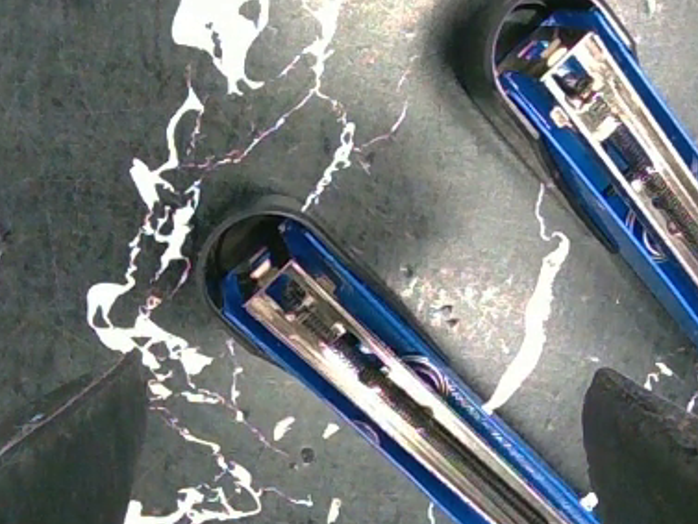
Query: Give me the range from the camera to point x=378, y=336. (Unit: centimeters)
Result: 16.5
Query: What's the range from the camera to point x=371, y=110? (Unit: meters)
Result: 0.173
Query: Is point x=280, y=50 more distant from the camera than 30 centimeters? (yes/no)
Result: No
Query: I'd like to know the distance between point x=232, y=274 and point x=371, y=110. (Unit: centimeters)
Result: 4.7
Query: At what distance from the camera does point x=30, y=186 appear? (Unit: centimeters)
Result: 16.7
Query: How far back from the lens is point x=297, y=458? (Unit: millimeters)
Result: 199
